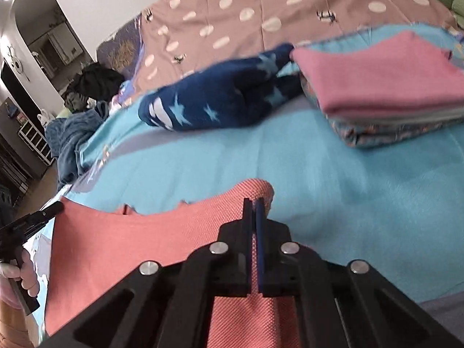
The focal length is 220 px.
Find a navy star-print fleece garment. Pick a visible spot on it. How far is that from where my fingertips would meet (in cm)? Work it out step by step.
Where the fingertips would meet: pixel (253, 208), depth ≈ 12.9 cm
Navy star-print fleece garment: pixel (222, 97), depth ≈ 28.8 cm
Forward = object depth - fingertip depth = 28.8 - 12.9 = 15.9 cm
Right of the fingertips ≈ -4.0 cm
Down from the fingertips ≈ -10.1 cm
Distance = √(forward² + right² + down²) = √(15.9² + (-4.0)² + (-10.1)²) = 19.3 cm
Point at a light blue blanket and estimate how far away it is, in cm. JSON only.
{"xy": [379, 192], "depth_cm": 17.3}
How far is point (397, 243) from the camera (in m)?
0.137
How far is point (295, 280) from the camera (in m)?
0.066
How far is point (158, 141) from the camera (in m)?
0.447
